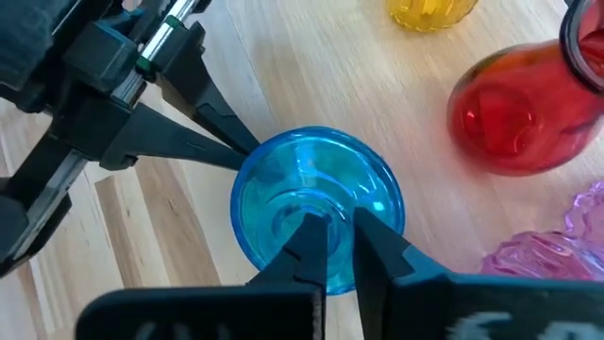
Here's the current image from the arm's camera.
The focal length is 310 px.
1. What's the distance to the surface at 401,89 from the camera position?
0.198 m.
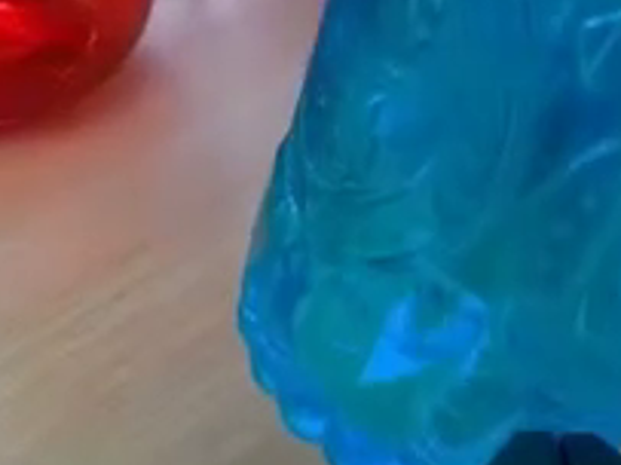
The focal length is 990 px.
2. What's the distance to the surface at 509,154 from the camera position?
0.094 m.
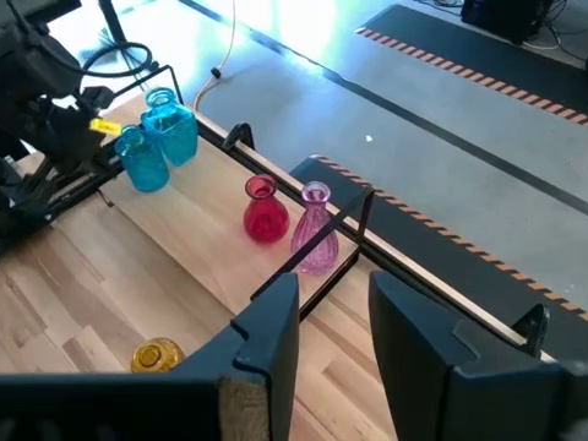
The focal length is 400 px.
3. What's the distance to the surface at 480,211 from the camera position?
1.744 m.
